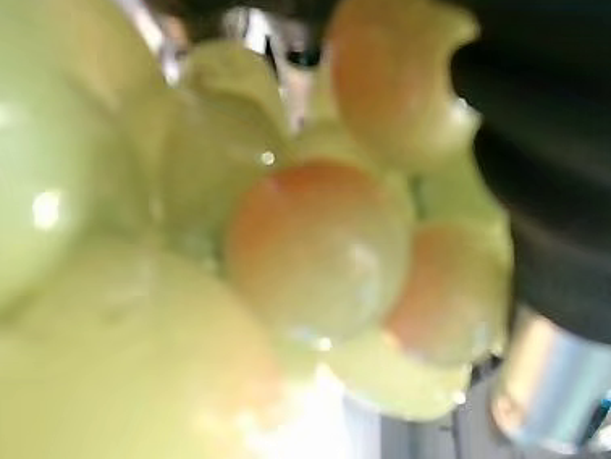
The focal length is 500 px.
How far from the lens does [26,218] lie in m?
0.067

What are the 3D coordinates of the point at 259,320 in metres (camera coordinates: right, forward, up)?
(-0.007, 0.080, -0.014)

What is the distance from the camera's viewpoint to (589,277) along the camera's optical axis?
0.062 meters

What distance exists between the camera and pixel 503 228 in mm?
86

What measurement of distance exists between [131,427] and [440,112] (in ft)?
0.205

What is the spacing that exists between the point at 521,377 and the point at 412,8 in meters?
0.059

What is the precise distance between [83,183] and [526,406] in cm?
7.6

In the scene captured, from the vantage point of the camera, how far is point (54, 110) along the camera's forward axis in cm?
7.0

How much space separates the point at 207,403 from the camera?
76 millimetres

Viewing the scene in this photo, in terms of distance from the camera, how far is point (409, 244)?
0.272 feet

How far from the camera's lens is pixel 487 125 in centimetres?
6.7

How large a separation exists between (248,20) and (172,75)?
20mm

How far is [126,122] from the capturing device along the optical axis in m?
0.090

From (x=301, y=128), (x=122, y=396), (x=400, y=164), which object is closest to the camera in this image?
(x=122, y=396)

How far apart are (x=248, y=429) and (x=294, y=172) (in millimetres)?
42

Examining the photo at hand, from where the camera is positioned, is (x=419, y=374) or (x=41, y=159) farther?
(x=419, y=374)

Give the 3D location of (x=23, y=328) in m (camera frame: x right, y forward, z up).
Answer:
(-0.035, 0.067, -0.013)

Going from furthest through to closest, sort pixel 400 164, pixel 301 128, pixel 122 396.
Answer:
pixel 301 128, pixel 400 164, pixel 122 396

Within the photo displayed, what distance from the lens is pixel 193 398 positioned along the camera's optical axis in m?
0.075

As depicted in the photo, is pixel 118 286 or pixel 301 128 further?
pixel 301 128

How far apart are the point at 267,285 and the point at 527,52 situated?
46 millimetres

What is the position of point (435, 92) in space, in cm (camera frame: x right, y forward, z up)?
(1.9, 7.7, 2.0)
